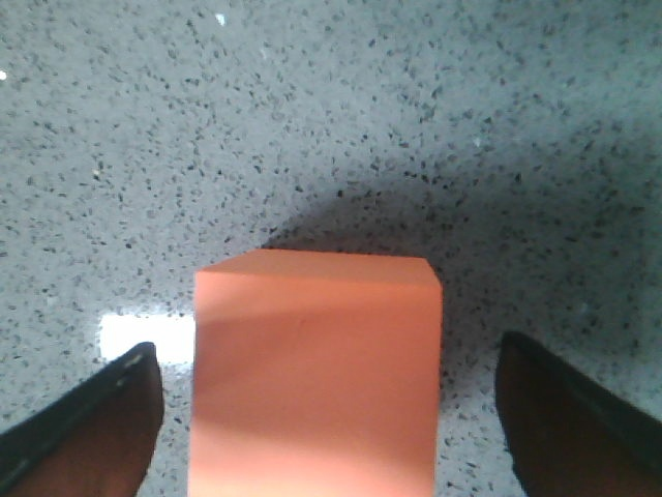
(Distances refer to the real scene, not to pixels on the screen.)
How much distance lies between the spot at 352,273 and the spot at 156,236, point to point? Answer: around 8.7 centimetres
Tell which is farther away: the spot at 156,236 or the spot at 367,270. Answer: the spot at 156,236
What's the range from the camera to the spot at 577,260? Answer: around 17.1 centimetres
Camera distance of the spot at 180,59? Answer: around 18.2 centimetres
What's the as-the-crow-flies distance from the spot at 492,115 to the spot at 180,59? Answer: around 11.0 centimetres
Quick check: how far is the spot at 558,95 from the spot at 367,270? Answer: around 8.9 centimetres
